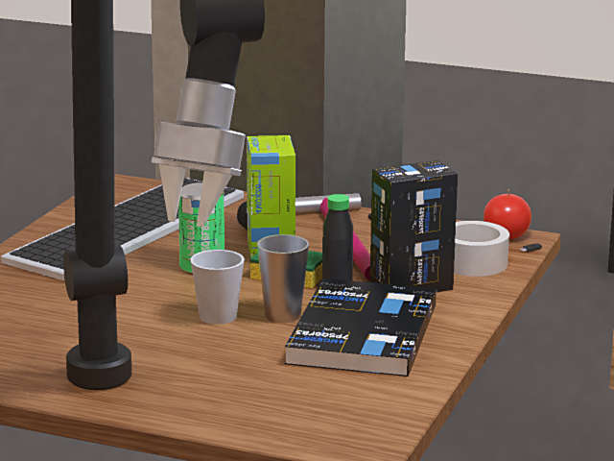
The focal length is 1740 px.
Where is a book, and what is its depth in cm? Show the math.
Pixel: (362, 327)
Opposite edges: (299, 320), (424, 332)
Apparent span = √((424 - 299)² + (332 - 320)²) = 126 px
Real span ≈ 16.7 cm
Distance from the camera = focal length · real span / apparent span = 1740 · 16.7 / 126 = 230.6 cm
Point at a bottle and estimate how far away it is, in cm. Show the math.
Pixel: (338, 240)
Opposite edges: (337, 194), (337, 279)
Apparent span = 279 - 194 = 85 px
Real span ≈ 12.0 cm
Distance from the camera = focal length · real span / apparent span = 1740 · 12.0 / 85 = 245.6 cm
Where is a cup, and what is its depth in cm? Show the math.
Pixel: (217, 284)
Opposite edges: (217, 250), (217, 324)
Apparent span = 324 - 250 = 74 px
Real span ≈ 10.4 cm
Distance from the camera = focal length · real span / apparent span = 1740 · 10.4 / 74 = 244.5 cm
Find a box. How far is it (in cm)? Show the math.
Pixel: (413, 225)
Opposite edges: (410, 285), (415, 163)
Apparent span = √((415 - 410)² + (285 - 163)²) = 122 px
Real span ≈ 17.1 cm
Distance from the camera = focal length · real span / apparent span = 1740 · 17.1 / 122 = 243.9 cm
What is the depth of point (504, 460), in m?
3.986
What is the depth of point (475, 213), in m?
5.518
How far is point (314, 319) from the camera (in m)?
2.312
